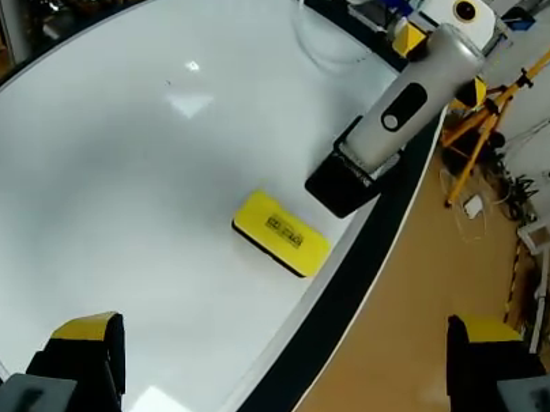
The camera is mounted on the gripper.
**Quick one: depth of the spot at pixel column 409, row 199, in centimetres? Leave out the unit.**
44

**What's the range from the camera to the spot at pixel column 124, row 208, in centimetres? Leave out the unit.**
30

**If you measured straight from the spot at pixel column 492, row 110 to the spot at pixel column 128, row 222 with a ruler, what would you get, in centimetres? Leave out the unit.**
178

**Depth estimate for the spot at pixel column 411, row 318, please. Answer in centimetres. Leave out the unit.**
123

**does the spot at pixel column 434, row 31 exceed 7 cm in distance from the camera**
yes

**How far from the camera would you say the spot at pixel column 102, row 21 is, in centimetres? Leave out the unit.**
39

